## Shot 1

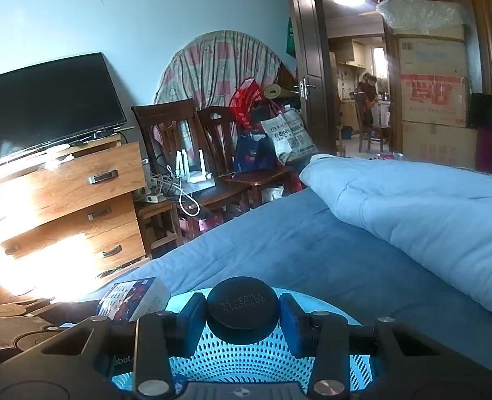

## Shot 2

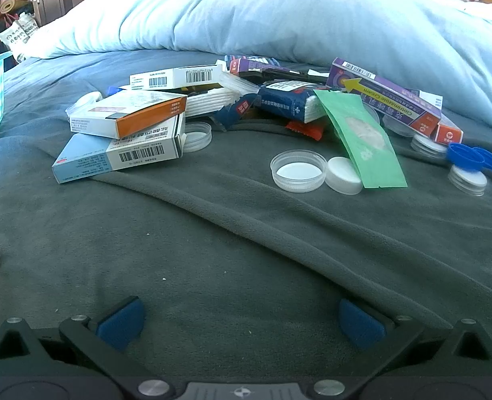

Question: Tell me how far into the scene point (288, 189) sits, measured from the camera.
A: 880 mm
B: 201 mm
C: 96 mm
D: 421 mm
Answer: B

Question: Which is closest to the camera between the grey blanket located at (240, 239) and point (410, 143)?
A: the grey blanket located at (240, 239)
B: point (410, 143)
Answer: A

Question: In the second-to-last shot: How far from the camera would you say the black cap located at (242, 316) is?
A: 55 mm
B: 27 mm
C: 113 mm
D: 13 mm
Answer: C

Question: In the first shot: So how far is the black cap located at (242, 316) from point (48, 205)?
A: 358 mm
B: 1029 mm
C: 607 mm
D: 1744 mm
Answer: B

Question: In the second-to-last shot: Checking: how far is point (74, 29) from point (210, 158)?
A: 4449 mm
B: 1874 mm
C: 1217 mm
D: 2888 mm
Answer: C

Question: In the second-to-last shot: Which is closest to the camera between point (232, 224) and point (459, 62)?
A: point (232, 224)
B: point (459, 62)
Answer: A

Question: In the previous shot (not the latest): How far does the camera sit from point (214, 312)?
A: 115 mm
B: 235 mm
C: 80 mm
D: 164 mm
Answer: A

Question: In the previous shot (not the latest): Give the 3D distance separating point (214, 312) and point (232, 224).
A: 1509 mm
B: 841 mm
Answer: B

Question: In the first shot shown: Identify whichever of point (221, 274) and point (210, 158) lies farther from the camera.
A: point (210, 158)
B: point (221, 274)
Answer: A

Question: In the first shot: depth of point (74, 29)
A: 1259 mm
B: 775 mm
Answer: A

